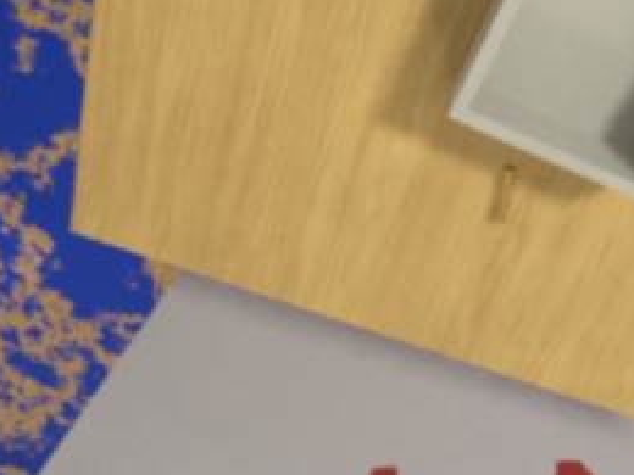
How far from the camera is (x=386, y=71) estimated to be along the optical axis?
372 mm

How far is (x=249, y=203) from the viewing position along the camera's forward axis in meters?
0.438

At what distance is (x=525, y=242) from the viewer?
40.8 cm

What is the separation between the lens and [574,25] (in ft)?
1.086

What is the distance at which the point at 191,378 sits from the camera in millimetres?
764
